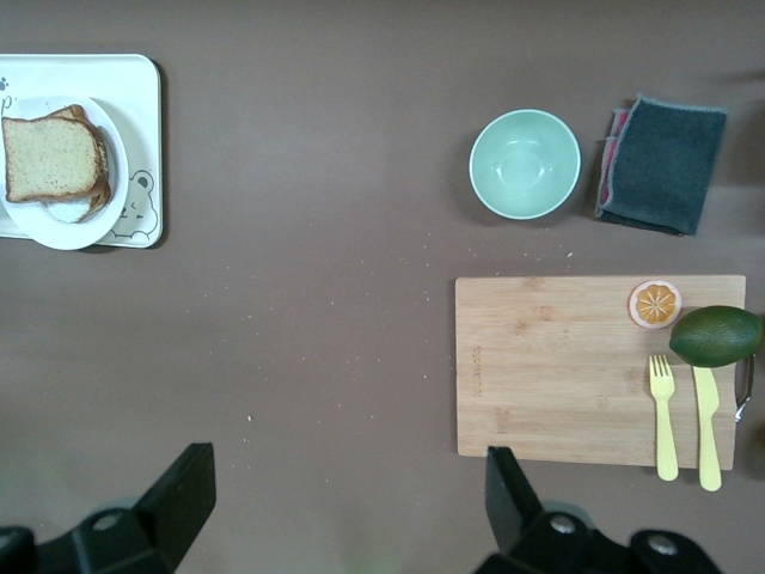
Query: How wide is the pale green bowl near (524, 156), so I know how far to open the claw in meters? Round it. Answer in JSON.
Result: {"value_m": 0.12}
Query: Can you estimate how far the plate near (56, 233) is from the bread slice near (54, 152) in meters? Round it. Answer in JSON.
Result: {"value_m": 0.12}
